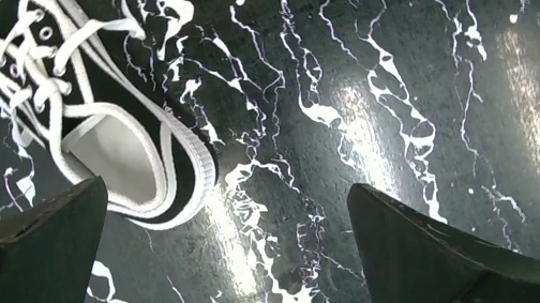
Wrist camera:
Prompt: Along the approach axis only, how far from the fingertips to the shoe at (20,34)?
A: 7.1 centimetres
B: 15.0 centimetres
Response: B

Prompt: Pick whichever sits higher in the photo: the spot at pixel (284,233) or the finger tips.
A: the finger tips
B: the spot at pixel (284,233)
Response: A

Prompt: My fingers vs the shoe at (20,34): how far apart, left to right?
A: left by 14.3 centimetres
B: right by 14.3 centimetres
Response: A

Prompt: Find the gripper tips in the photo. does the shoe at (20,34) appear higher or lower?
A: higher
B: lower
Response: A

